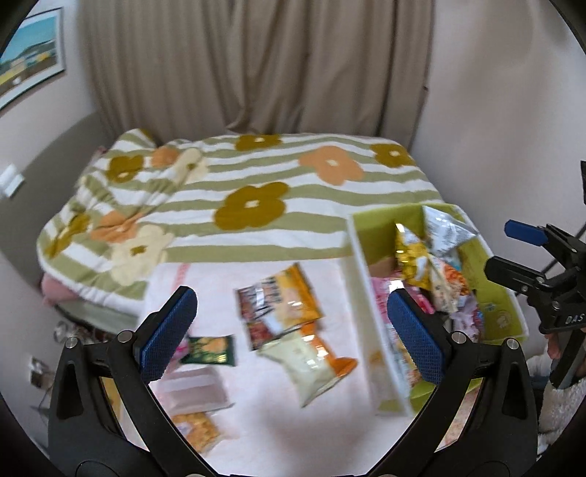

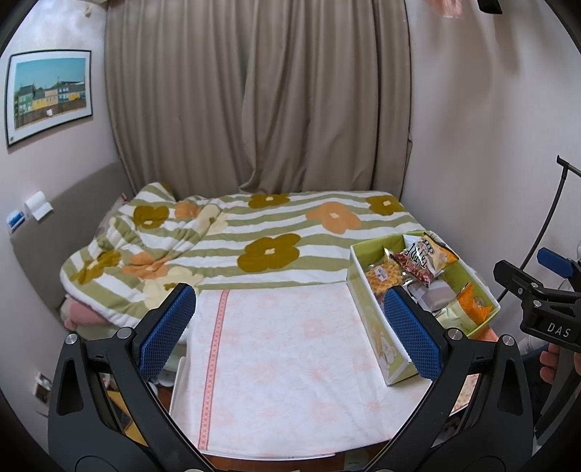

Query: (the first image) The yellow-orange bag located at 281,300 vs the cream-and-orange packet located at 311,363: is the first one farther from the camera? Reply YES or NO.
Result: YES
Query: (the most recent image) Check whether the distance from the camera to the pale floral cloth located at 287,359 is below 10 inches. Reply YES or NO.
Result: NO
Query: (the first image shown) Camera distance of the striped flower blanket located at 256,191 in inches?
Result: 34.9 inches
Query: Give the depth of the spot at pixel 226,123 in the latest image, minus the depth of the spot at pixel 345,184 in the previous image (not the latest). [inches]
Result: 14.5 inches
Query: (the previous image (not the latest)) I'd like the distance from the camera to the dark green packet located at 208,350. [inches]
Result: 12.7 inches
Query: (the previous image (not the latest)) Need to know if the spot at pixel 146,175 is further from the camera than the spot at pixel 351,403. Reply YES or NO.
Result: YES
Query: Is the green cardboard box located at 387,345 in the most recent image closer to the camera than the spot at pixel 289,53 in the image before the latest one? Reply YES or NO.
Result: YES
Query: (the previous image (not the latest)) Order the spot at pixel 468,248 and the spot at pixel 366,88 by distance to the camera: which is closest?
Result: The spot at pixel 468,248
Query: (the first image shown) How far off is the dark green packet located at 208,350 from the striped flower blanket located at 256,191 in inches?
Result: 26.1 inches
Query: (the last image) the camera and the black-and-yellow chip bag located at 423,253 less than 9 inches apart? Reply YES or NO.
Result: NO
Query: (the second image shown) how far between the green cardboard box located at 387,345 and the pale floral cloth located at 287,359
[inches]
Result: 8.0 inches
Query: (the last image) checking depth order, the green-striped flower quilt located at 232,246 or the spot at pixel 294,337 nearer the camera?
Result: The spot at pixel 294,337
